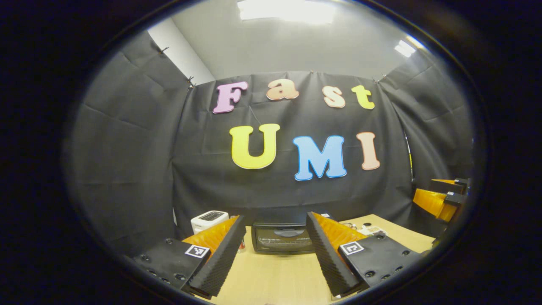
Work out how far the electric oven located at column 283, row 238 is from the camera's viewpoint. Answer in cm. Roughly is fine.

45 centimeters.

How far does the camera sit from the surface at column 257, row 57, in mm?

2008 millimeters.

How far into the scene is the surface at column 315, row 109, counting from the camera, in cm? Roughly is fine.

99 centimeters.

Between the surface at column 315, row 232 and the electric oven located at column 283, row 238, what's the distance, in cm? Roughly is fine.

46 centimeters.

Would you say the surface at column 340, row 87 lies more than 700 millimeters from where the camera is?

Yes.

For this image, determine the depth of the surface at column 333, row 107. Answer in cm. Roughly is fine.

99 centimeters.

